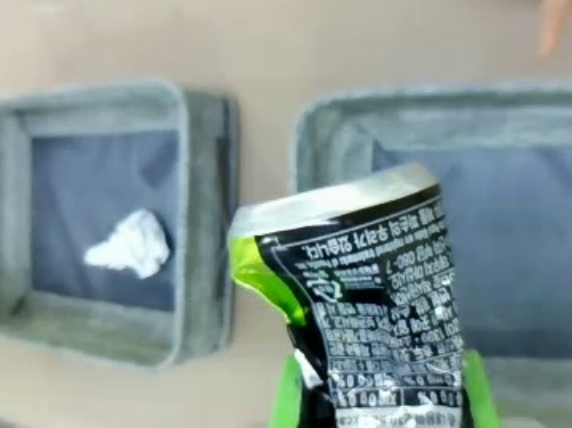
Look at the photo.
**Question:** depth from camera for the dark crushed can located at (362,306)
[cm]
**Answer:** 11.3 cm

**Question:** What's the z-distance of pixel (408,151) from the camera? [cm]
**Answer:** 42.8 cm

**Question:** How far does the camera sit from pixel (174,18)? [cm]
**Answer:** 51.6 cm

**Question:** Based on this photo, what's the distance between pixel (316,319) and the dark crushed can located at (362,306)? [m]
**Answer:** 0.010 m

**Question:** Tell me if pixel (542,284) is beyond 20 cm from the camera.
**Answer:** yes

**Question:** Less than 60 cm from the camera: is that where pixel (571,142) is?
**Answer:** yes

